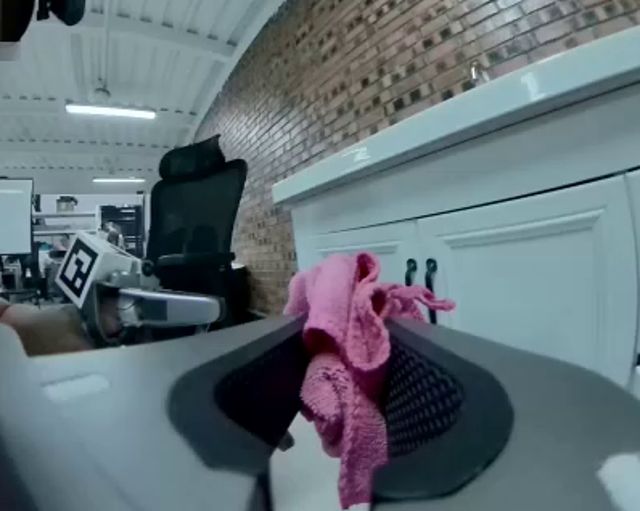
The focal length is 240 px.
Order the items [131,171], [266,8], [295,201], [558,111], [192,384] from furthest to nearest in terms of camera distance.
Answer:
1. [131,171]
2. [266,8]
3. [295,201]
4. [558,111]
5. [192,384]

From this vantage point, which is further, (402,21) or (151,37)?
(151,37)

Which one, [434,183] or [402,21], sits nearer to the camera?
[434,183]

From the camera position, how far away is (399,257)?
416mm

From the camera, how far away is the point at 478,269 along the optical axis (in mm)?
315

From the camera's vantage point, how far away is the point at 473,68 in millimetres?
552

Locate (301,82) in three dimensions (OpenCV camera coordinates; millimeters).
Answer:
(-131, -1012, 1204)

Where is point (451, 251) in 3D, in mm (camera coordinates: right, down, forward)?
(197, 0, 341)

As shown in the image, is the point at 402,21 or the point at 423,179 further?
the point at 402,21

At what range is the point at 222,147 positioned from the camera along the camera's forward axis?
2.30 metres

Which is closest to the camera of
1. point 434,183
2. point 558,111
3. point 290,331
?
point 290,331

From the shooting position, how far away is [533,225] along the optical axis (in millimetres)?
244

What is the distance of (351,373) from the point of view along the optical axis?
9.7 cm

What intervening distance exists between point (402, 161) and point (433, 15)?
82.7cm

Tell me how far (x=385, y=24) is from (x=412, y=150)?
0.94 m

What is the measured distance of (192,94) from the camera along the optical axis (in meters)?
2.64

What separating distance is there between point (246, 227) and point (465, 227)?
188.7 cm

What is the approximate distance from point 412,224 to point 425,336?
0.33 meters

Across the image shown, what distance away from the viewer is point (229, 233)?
0.90 m

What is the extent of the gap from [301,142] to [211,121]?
2037 mm

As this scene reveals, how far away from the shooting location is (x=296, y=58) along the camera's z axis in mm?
1208

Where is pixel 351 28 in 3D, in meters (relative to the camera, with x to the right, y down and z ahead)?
(0.136, -1.107, 0.856)

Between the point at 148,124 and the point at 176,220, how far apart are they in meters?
3.40
